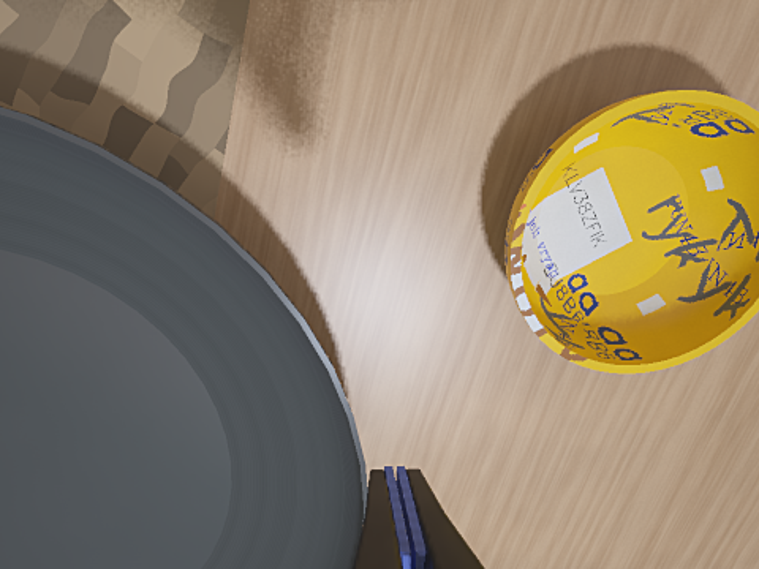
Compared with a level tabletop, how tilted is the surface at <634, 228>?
0 deg
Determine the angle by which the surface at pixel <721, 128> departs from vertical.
23 deg
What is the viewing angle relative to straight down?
21 deg
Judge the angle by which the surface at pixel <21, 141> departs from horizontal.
34 deg
